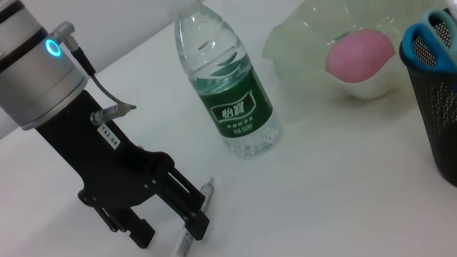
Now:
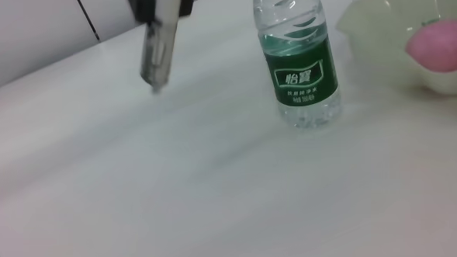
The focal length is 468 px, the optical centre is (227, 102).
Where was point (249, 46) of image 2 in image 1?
[190, 84]
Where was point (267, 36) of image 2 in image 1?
[196, 79]
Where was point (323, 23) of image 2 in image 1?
[245, 56]
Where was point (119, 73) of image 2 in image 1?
hidden
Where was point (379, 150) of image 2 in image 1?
[319, 162]
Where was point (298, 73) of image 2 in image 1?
[232, 107]
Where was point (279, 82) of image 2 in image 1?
[217, 118]
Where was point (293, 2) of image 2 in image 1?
[213, 43]
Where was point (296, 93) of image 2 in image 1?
[234, 125]
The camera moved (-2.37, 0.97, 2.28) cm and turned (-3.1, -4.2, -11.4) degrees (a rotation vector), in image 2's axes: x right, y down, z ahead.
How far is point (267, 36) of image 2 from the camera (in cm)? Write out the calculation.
In image 1: (196, 79)
Lens distortion: small
With the camera's turn undone = (196, 79) rotated by (3.1, 4.2, 11.4) degrees = (238, 51)
Disparity in x = 238 − 267 = -29 px
Pixels from centre = 238 − 227 = 11 px
Depth = (focal length × move right − pixels from centre × move ahead) ÷ disparity = (468 × (-2.37) − 11 × 2.28) ÷ (-29) = (-1109.16 − 25.08) ÷ (-29) = -1134.24 ÷ (-29) = 39.1 cm
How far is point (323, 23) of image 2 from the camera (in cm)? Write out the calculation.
In image 1: (245, 56)
Lens distortion: small
With the camera's turn undone = (245, 56) rotated by (3.1, 4.2, 11.4) degrees = (291, 38)
Disparity in x = 291 − 323 = -32 px
Pixels from centre = 291 − 227 = 64 px
Depth = (focal length × move right − pixels from centre × move ahead) ÷ disparity = (468 × (-2.37) − 64 × 2.28) ÷ (-32) = (-1109.16 − 145.92) ÷ (-32) = -1255.08 ÷ (-32) = 39.2 cm
